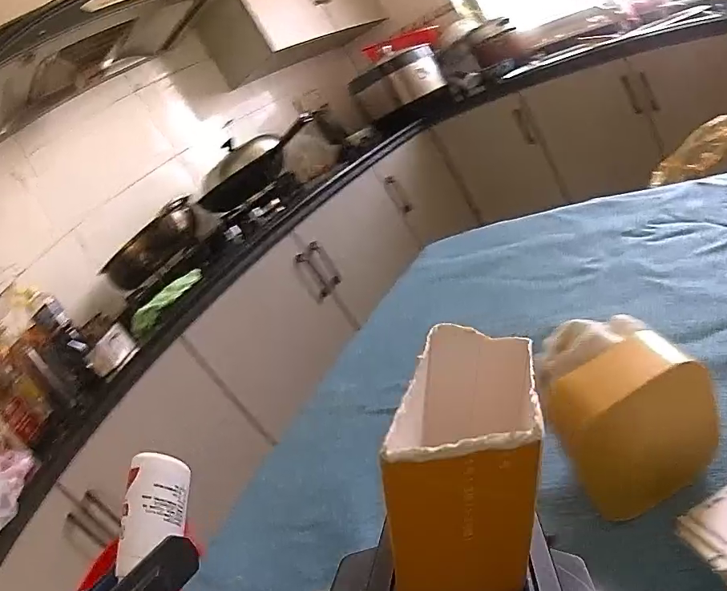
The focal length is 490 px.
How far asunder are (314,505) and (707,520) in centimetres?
23.4

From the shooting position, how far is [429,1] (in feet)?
6.18

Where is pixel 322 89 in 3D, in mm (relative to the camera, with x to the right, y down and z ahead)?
(-215, -940, 2106)

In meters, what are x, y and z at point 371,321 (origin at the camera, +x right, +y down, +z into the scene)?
(0.008, 0.025, 0.487)

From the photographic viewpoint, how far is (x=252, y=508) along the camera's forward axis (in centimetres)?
32.9

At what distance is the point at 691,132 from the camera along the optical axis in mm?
1157

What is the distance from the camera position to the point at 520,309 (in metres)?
0.36

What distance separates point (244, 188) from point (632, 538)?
4.608 feet

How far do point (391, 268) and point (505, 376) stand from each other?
1364 mm

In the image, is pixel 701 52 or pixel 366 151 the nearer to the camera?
pixel 701 52

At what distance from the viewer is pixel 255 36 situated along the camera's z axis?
5.138 ft

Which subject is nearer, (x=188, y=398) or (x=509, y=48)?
(x=188, y=398)

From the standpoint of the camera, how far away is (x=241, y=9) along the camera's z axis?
4.970 feet

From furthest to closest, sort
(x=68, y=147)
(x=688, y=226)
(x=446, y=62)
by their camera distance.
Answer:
(x=446, y=62) → (x=68, y=147) → (x=688, y=226)

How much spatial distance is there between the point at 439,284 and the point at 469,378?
15.82 inches

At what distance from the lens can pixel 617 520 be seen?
16.9 cm

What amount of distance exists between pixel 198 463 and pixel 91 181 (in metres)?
0.98

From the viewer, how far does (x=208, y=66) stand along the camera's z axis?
1.72 metres

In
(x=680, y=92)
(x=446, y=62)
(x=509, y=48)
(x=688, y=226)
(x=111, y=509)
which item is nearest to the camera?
(x=688, y=226)

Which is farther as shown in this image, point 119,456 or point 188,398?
point 188,398

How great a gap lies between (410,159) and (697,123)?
2.970 feet

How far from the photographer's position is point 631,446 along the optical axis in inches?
5.98

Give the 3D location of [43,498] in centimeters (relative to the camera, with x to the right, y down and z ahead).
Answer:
(-59.8, 31.9, 69.6)
